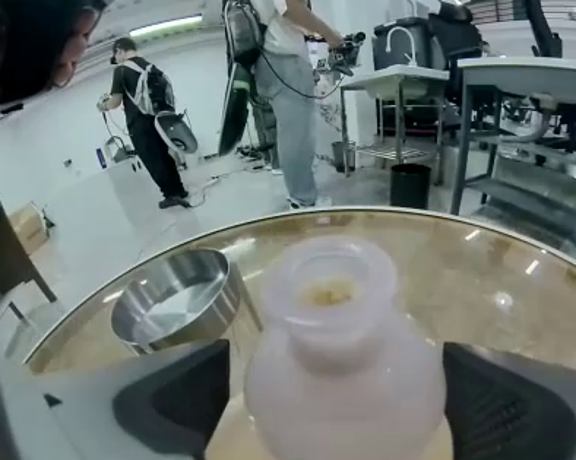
How much distance separates the camera from the surface at (433, 174) in metres? Tell me briefly. Answer: Its depth is about 1.37 meters.
How much distance separates the camera from the surface at (164, 244) in metres? Tell me briefly. Answer: Its depth is about 1.40 meters.
How much distance separates the camera from the surface at (171, 73) in metres? Tell me briefly. Answer: Its depth is about 3.84 meters.
How much distance separates the camera from the surface at (263, 43) in metres? Tell me briefly. Answer: Its depth is about 0.85 meters.
How much distance separates the camera from the surface at (370, 168) in metres? Tell me briefly. Answer: Its depth is about 1.96 meters.
How much distance separates the camera from the surface at (180, 86) in metres? Tell me briefly. Answer: Its depth is about 4.04 meters.
Is distance camera to the surface at (341, 101) smaller than 0.82 meters? Yes or no? Answer: no
